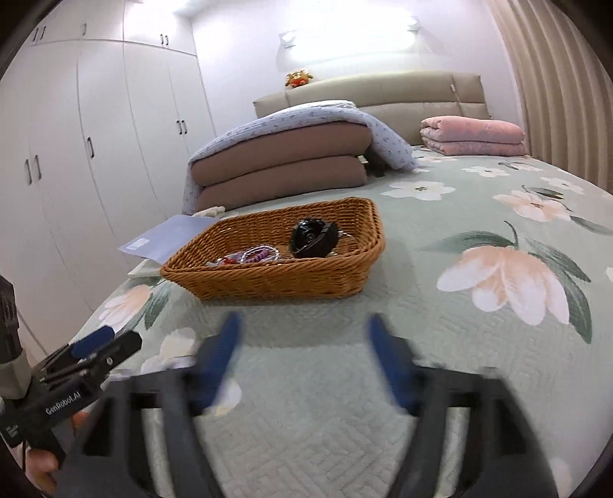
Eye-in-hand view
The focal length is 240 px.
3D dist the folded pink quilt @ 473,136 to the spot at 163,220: 193.9 centimetres
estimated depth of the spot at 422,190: 52.6 centimetres
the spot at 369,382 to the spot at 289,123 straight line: 73.0 centimetres
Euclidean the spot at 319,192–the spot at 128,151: 124.7 centimetres
